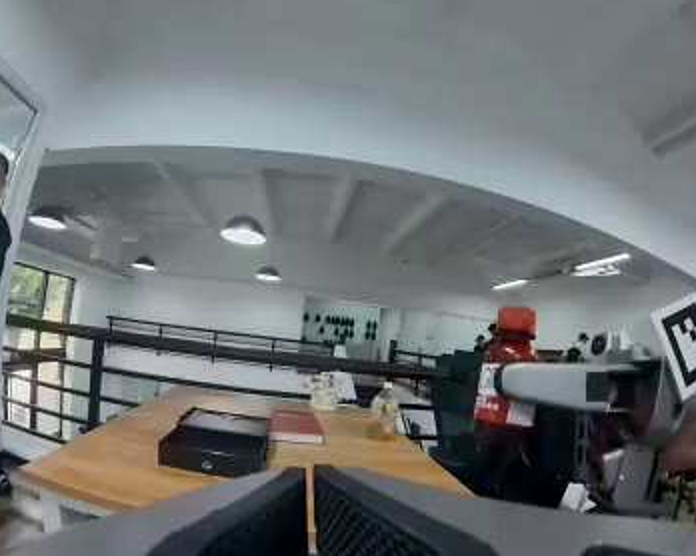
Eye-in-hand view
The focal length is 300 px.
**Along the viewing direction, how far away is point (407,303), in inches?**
About 307.6 in

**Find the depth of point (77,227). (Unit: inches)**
About 153.9 in

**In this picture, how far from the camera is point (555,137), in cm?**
About 220.3 cm

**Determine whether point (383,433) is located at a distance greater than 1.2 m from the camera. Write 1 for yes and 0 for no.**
0

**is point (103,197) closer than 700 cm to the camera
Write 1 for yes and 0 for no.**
1

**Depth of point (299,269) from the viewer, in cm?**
About 756.3 cm

